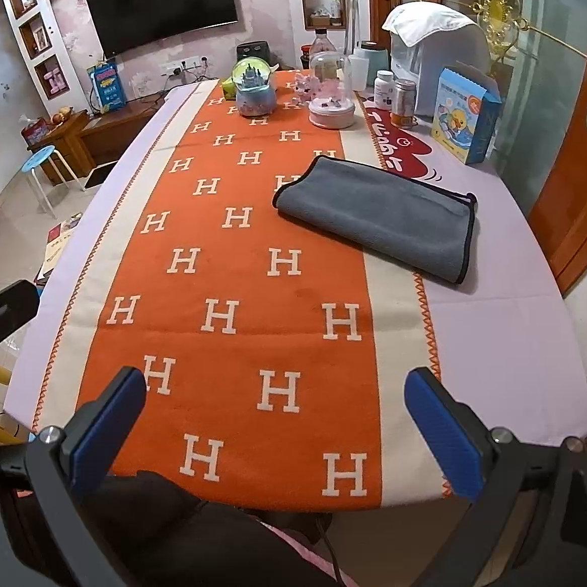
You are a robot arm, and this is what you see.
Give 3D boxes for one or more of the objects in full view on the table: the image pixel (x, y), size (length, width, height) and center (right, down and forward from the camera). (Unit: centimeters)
gray folded towel: [427, 228], [28.9, 19.6, 3.0], [14.3, -13.7, 44.9] cm

